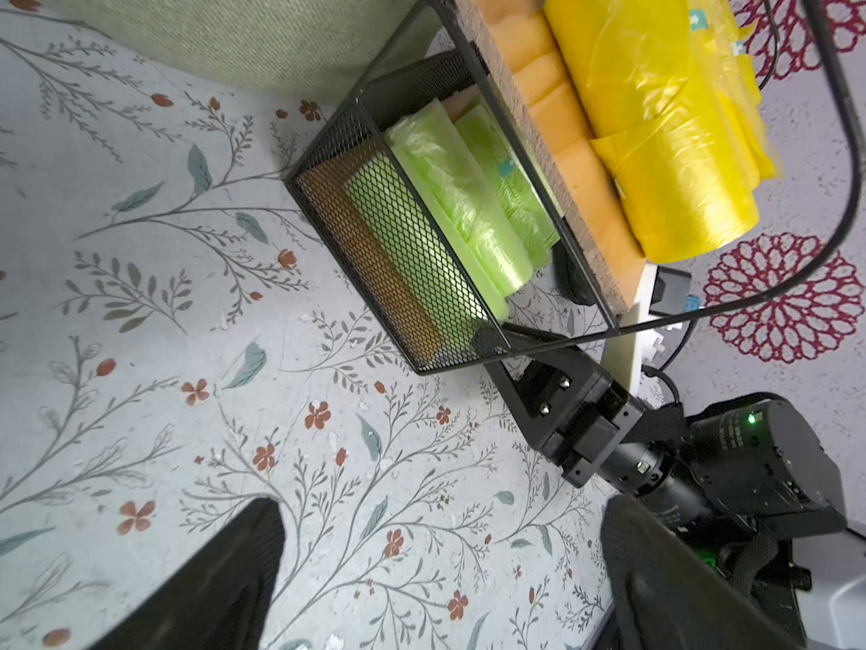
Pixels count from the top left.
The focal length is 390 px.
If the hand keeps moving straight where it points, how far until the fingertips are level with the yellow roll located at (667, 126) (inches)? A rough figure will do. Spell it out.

five inches

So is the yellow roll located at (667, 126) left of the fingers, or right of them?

right

